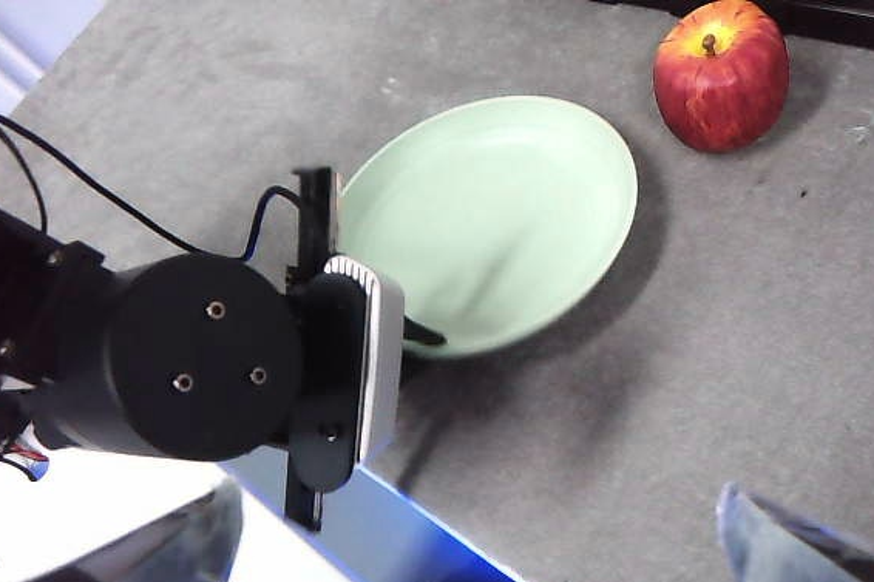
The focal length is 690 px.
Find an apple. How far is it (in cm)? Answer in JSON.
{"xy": [721, 74], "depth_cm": 35.4}
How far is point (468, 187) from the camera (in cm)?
46.8
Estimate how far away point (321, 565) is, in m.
0.385
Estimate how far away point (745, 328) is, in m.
0.360
